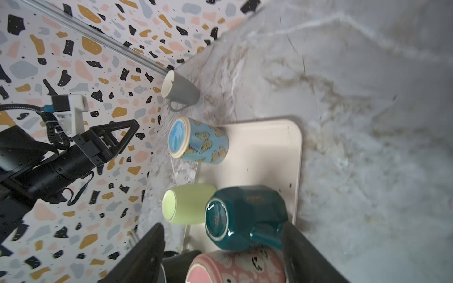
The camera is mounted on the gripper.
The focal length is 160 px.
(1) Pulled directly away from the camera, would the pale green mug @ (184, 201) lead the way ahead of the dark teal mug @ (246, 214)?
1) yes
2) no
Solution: 1)
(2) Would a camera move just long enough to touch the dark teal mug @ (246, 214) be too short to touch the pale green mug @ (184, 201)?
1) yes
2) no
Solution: 1)
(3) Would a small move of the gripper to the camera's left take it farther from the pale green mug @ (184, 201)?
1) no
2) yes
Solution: 1)
